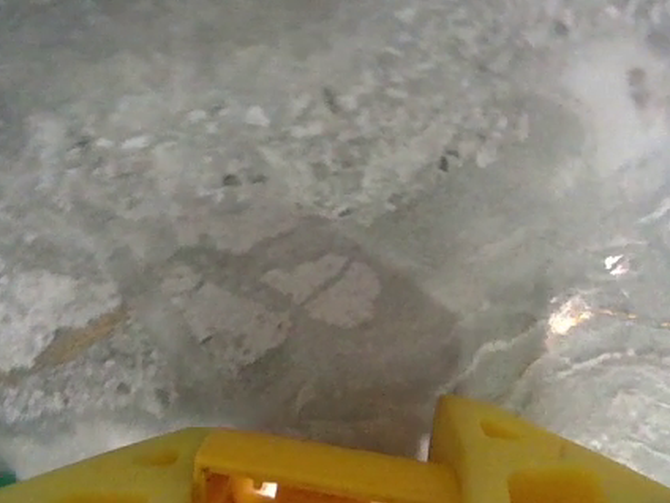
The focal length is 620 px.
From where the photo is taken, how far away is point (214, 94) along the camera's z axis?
0.278 feet

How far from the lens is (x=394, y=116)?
0.276 feet

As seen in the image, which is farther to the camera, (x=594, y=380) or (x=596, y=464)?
(x=594, y=380)

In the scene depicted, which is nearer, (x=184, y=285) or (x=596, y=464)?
(x=596, y=464)

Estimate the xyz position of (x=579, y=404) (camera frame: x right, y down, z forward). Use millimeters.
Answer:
(37, 23, 97)

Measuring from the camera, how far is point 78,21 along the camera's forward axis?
82mm

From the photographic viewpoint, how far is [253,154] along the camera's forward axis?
0.087 m

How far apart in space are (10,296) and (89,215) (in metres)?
0.021

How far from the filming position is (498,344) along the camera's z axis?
0.095 meters

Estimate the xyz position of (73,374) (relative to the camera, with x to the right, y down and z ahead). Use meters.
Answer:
(-0.044, 0.020, 0.102)

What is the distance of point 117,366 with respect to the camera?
3.97 inches

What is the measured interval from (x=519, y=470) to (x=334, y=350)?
33 mm

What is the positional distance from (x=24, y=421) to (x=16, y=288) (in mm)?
25

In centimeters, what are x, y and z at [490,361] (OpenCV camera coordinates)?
(2.3, 1.6, 9.6)

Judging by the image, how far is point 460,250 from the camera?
90 millimetres

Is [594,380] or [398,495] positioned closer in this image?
[398,495]

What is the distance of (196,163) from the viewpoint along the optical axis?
0.088 metres

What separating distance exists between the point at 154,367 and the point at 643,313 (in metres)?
0.075

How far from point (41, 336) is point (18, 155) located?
0.030 metres

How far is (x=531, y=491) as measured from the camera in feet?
0.239
